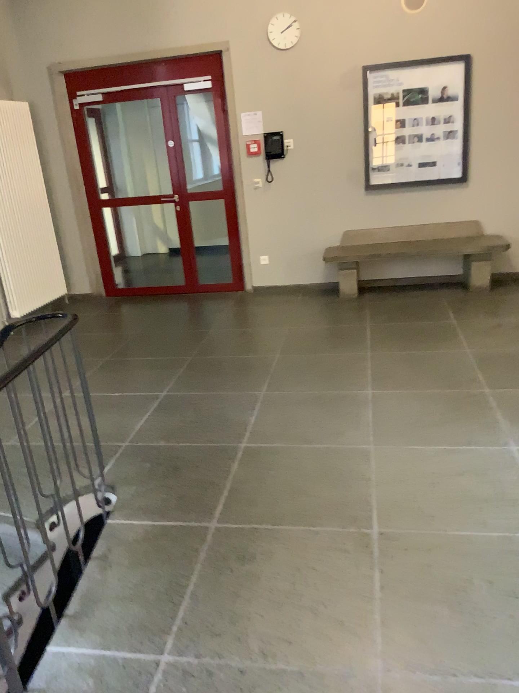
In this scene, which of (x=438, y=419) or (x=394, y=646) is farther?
(x=438, y=419)

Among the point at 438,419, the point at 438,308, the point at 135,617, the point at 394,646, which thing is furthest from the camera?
the point at 438,308

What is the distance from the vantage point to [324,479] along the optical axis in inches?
108

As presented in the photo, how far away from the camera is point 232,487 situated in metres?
2.75

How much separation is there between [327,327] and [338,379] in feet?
3.42

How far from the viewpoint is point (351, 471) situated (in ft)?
9.10

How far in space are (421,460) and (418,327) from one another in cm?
191

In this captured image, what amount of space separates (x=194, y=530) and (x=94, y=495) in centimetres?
45

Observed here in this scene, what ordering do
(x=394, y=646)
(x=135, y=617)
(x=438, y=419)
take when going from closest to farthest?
(x=394, y=646), (x=135, y=617), (x=438, y=419)

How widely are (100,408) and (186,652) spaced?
206cm

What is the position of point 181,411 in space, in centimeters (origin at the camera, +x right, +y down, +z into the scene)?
(-48, 45, 356)

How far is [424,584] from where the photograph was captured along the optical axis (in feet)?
6.69

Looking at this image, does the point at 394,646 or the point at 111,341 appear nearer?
the point at 394,646

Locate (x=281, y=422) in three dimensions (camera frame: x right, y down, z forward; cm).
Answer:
(13, 48, 331)

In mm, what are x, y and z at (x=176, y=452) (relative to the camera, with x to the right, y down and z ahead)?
(-447, 612, 3105)

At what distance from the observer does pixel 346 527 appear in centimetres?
238

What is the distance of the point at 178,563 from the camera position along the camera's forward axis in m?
2.28

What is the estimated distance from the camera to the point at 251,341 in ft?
15.3

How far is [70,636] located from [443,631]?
1.26 meters

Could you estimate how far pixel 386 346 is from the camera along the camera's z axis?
4238 mm

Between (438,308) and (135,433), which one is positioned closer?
(135,433)

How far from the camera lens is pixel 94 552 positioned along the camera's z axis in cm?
238

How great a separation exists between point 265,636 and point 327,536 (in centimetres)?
54
